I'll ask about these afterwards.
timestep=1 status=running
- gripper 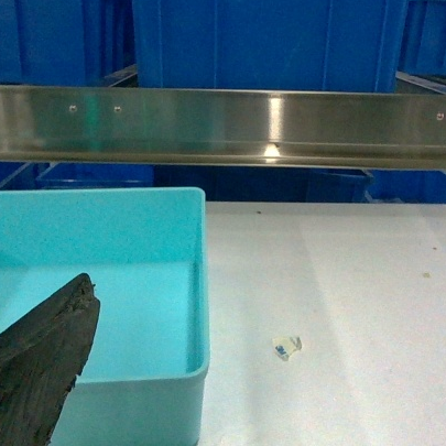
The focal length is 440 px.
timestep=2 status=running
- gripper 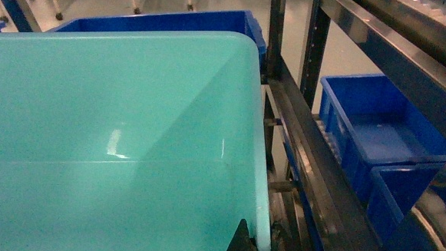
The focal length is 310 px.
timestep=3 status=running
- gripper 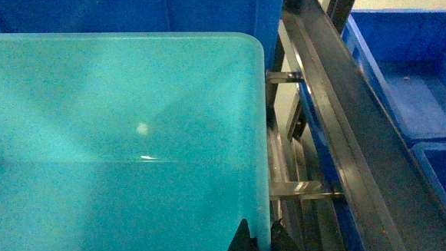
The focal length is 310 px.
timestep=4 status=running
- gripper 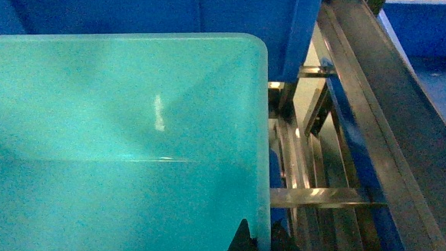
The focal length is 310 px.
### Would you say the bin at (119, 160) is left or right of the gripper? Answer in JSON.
{"value": "left"}

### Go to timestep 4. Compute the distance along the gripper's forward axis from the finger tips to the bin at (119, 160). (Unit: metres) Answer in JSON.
{"value_m": 0.119}

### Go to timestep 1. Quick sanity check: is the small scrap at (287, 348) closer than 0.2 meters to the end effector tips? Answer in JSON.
{"value": false}

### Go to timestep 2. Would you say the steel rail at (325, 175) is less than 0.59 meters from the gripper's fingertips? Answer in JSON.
{"value": true}

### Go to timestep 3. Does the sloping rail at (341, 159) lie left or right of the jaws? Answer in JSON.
{"value": "right"}

